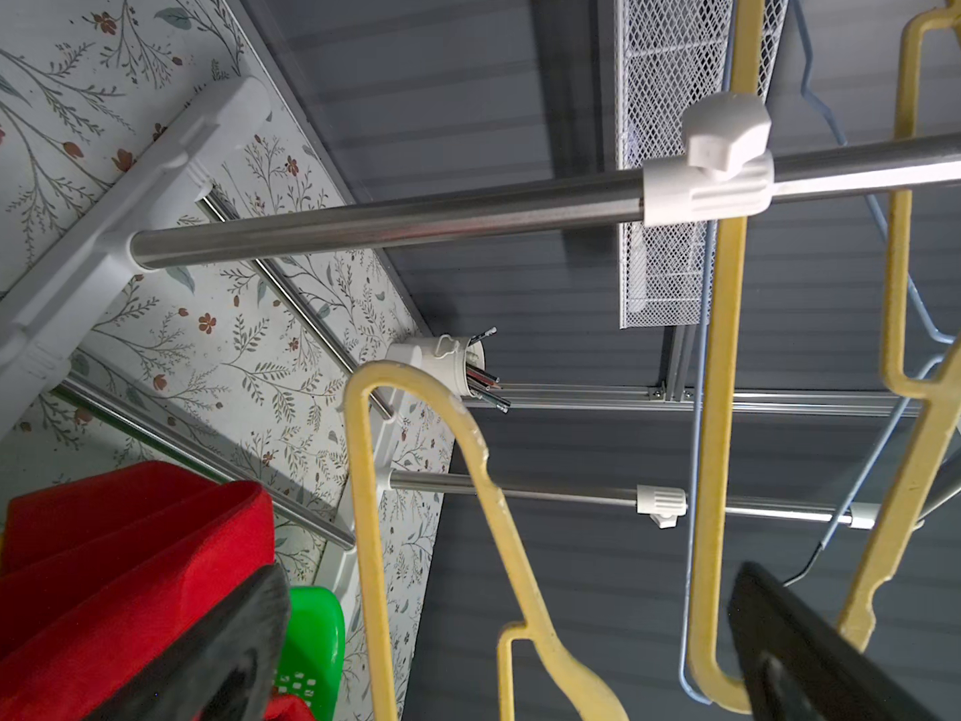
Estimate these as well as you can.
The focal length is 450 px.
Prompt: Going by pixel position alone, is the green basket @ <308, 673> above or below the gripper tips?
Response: In the picture, the green basket @ <308, 673> is below the gripper tips.

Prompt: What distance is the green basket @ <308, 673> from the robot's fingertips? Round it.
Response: Close to 16in.

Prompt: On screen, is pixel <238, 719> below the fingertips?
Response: Yes.

